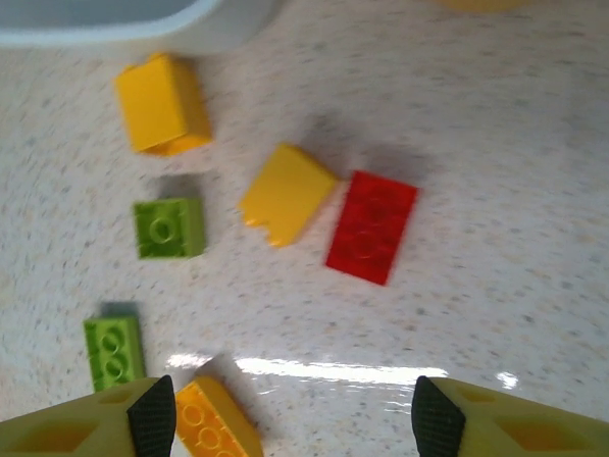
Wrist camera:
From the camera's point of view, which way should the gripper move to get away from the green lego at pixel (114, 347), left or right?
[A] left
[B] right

[B] right

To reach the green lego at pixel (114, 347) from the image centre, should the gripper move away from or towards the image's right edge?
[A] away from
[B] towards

[A] away from

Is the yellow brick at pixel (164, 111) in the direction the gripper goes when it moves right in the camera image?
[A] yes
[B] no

[B] no

